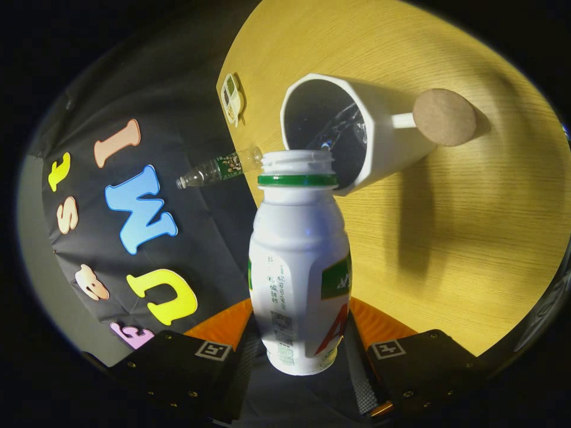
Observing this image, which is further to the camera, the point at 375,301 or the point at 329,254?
the point at 375,301

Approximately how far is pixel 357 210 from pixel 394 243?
0.07 meters

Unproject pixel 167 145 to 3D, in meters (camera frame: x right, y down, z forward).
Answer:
(-0.525, -0.347, 0.692)

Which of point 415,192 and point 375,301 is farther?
point 375,301

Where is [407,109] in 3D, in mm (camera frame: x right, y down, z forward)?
(76, -80, 90)

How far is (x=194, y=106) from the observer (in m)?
0.71

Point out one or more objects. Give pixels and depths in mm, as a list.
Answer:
- cup (388, 142): 90 mm

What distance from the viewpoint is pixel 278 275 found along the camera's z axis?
0.08 meters

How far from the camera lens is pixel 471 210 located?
0.11m

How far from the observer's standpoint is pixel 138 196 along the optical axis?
2.173 feet

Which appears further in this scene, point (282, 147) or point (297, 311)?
point (282, 147)

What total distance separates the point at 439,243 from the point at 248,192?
0.72 m

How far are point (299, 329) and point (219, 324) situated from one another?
0.156 feet

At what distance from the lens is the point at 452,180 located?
12.5cm

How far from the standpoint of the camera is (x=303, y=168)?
81 mm

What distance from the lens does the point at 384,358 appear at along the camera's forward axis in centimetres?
5.0

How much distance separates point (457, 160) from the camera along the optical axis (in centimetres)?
11.3

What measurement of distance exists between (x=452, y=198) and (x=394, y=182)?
70mm
